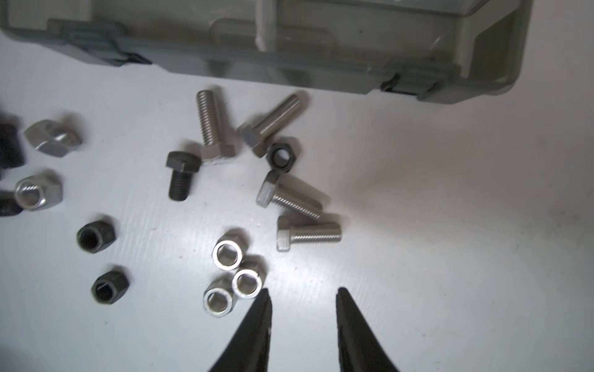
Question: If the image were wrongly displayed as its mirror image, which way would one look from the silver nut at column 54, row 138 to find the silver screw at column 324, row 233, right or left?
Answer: left

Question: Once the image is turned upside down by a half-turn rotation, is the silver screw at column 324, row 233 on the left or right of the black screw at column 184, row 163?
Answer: left

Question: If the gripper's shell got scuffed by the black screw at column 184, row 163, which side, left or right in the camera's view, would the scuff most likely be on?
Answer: left

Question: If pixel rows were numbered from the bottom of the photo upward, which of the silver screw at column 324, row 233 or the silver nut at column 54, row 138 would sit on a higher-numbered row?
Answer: the silver nut

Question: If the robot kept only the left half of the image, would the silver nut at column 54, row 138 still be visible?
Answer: yes

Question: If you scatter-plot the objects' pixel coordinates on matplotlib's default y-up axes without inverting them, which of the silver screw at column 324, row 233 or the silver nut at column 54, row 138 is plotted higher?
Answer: the silver screw

